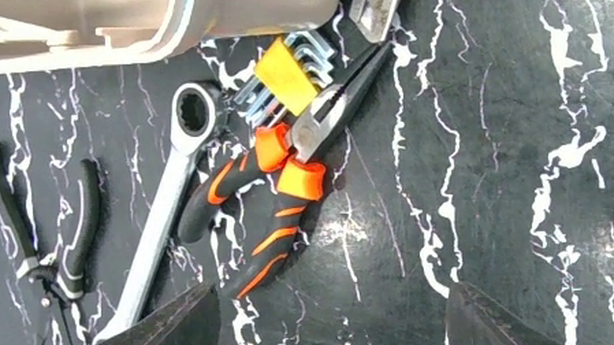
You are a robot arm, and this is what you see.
[request] How far away along the pointing direction is the wrench near (x=194, y=97) from the gripper fingertips? Roughly is fine.
[reply] Looks like 0.18 m.
[request] How far left or right of the fingertips is the wrench near (x=194, y=97)? Roughly is fine.
[reply] 0.07 m to the left, approximately.
